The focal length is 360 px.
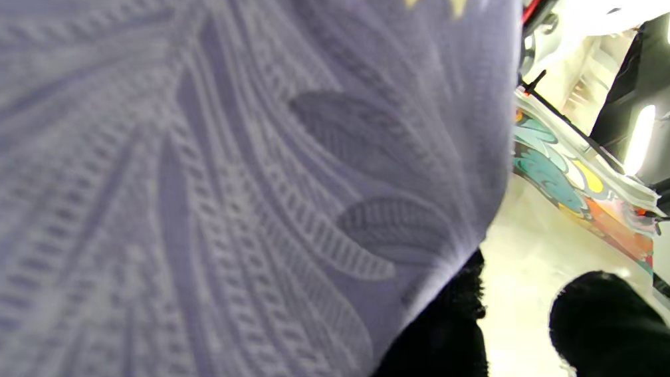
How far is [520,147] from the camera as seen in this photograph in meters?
1.096

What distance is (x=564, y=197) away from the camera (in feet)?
3.440

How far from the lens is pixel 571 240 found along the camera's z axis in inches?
37.48

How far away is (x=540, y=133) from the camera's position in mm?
1191

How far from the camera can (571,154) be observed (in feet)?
3.905

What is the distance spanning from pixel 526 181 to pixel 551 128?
336mm

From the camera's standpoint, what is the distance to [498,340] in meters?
0.810

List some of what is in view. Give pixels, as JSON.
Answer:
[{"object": "pillowcase", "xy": [186, 199]}]

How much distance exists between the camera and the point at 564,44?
213mm

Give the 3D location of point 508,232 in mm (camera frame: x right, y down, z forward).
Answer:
(450, 114, 931)

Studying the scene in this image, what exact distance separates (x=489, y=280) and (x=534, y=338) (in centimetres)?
16.1

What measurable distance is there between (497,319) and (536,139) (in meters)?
0.624

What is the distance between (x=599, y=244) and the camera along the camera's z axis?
96.4cm

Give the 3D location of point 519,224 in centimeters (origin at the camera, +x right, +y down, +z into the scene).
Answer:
(48.6, 9.5, 94.8)
